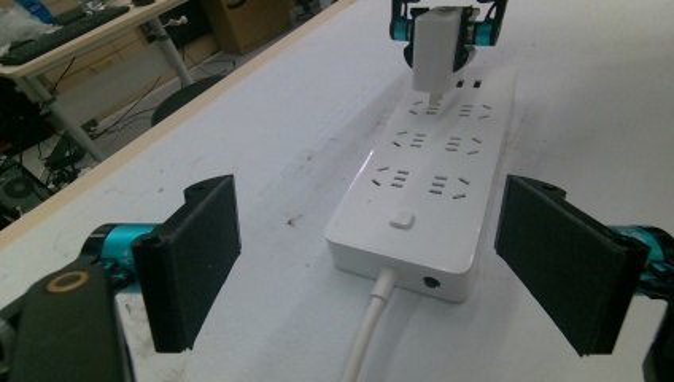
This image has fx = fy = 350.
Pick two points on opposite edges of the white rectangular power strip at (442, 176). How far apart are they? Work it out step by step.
Physical size ≈ 8.3 cm
Opposite edges: (368, 160), (491, 188)
Size in pixels = √((491 - 368)² + (188 - 160)²) = 126 px
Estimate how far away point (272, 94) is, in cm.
42.8
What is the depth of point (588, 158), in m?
0.25
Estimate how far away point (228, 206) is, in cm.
9.8
